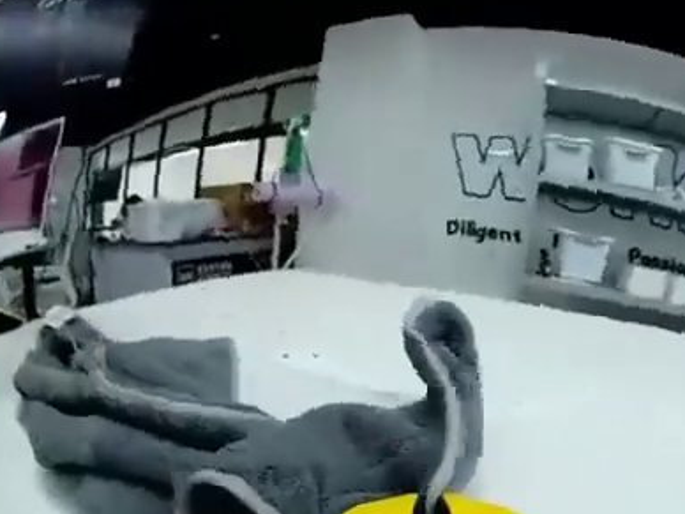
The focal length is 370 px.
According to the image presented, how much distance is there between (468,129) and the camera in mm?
2443

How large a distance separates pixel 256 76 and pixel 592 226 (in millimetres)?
3681

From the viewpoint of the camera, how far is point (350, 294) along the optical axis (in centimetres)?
84.5

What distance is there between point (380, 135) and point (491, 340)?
7.712 feet

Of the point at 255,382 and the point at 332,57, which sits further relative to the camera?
the point at 332,57

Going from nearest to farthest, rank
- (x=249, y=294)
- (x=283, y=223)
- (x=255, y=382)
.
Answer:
(x=255, y=382)
(x=249, y=294)
(x=283, y=223)

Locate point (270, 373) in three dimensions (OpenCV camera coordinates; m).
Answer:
(-0.080, 0.121, 0.382)

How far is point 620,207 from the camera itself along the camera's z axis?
76.90 inches

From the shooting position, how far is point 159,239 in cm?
207.8

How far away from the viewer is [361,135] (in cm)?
269.6

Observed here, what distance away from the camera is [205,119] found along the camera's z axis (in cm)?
432.3

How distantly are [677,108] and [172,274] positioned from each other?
118.08 inches

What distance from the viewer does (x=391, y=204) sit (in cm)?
265.1

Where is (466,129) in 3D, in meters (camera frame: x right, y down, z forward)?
(0.830, -0.932, 2.448)

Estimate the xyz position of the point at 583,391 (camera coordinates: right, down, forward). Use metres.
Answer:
(0.268, 0.147, 0.336)

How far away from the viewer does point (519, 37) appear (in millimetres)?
2222

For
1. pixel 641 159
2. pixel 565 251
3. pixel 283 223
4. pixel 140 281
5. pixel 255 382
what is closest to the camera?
pixel 255 382

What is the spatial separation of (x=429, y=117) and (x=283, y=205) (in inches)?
47.85

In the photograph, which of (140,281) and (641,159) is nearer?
(641,159)

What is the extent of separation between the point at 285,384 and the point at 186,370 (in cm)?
10.8

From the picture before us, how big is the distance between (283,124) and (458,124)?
6.442 feet

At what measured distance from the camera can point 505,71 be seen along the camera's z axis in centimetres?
229.4

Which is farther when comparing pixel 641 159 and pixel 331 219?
pixel 331 219
